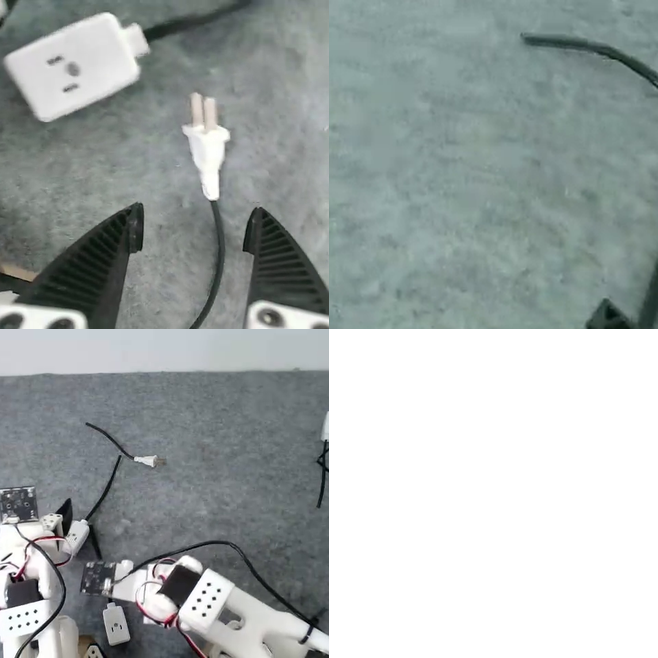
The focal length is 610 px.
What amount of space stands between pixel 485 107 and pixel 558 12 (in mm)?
76

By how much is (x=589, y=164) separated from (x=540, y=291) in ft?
0.21

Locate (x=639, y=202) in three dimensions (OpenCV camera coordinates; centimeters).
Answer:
(5.7, 1.6, 25.7)

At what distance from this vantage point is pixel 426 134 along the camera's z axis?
276 mm

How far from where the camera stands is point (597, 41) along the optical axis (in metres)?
0.32

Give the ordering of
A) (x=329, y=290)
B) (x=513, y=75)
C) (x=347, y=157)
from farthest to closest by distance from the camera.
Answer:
(x=513, y=75) > (x=347, y=157) > (x=329, y=290)

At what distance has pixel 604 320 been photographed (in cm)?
11.8

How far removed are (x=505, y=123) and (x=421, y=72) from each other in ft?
0.17

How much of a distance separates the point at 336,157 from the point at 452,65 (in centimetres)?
7.7

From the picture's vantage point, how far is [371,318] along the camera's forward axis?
0.22m

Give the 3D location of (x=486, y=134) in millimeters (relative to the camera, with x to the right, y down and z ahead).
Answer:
(-3, -13, 277)

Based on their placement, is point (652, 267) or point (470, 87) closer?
point (652, 267)

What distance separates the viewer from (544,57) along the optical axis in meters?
0.31

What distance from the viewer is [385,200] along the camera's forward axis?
0.826ft

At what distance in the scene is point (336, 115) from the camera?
11.06 inches

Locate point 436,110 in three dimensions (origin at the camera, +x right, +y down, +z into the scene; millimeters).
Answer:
(-26, -25, 285)

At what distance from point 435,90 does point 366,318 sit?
0.396ft

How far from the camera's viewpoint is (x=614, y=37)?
1.047 feet

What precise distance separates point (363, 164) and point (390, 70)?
2.33 inches

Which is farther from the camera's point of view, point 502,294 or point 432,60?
point 432,60

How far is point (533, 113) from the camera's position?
0.937 feet

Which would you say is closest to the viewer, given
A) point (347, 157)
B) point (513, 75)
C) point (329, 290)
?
point (329, 290)
